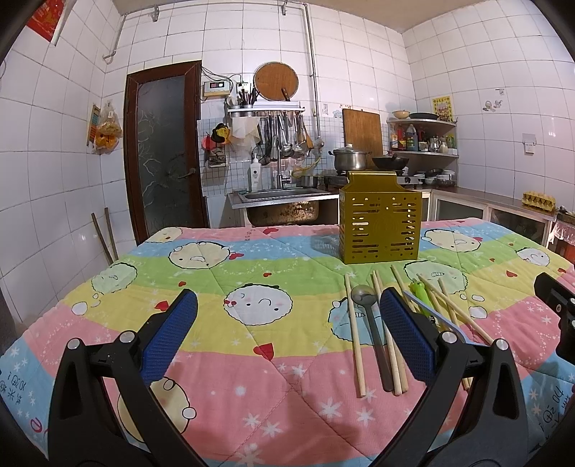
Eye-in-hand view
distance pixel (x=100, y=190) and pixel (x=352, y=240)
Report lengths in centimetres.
~186.1 centimetres
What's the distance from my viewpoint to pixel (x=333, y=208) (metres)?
~1.327 metres
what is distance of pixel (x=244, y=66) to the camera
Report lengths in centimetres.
~140.4 centimetres
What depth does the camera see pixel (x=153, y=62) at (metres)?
~1.159 metres
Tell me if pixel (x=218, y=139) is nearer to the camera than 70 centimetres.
No
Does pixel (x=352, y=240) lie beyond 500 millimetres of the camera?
No
